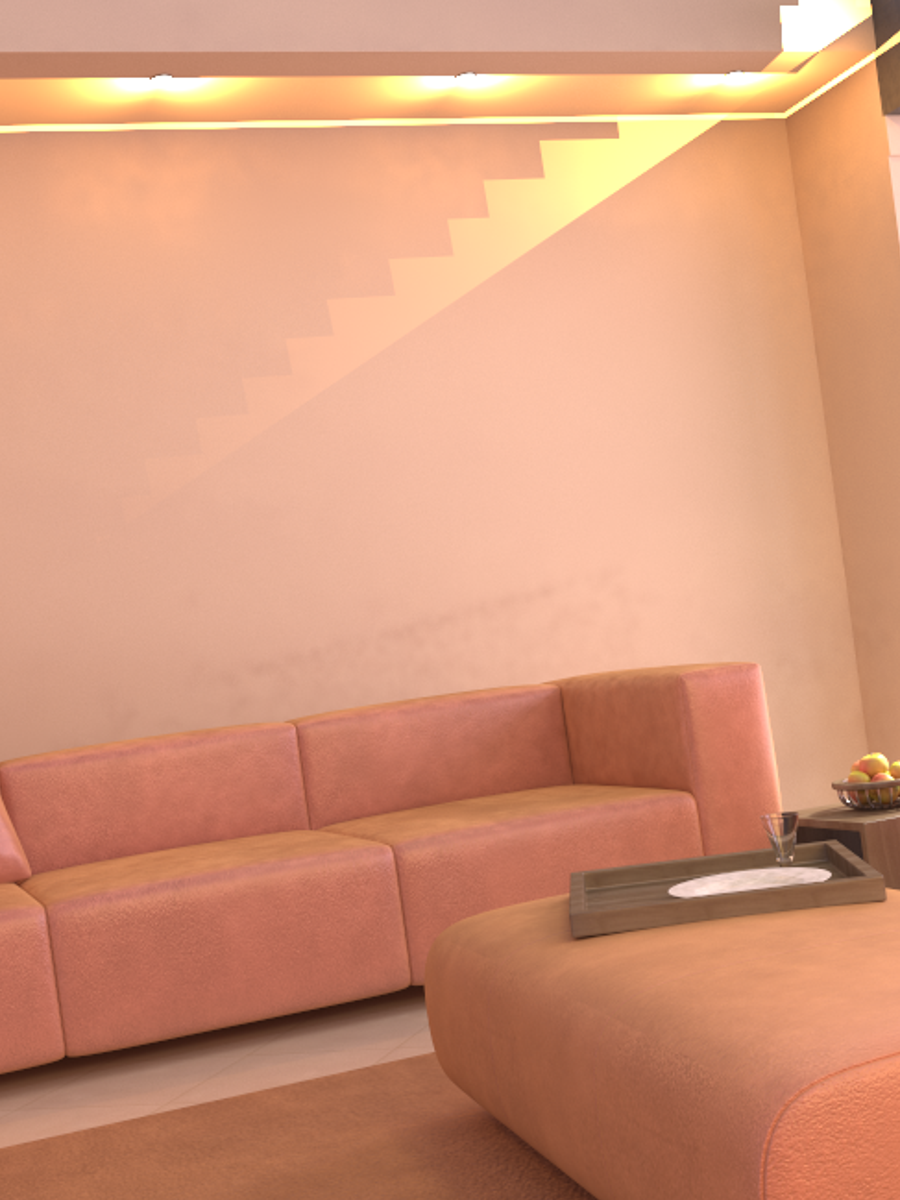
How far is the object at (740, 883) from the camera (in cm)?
243.3
